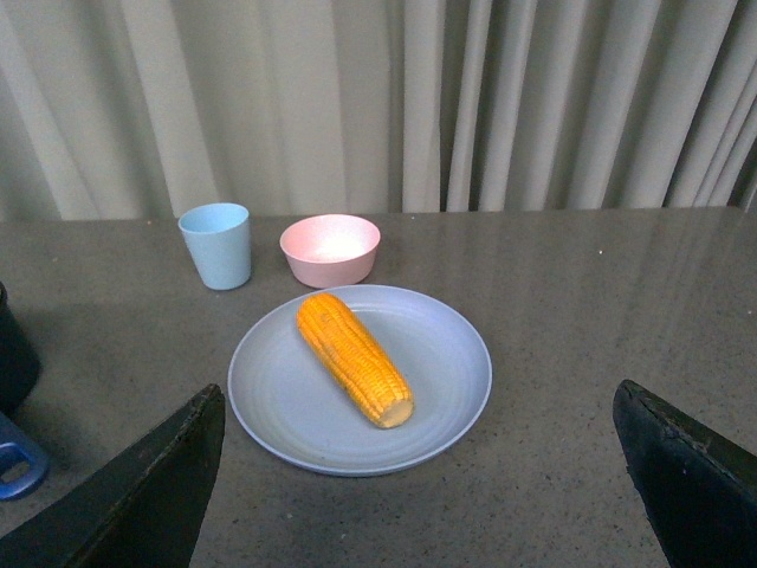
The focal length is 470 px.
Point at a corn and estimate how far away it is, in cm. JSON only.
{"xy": [332, 330], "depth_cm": 41.0}
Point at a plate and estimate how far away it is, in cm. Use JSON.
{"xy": [290, 405], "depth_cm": 39.5}
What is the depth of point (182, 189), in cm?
69.9
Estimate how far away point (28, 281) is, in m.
0.574
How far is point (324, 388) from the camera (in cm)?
41.0
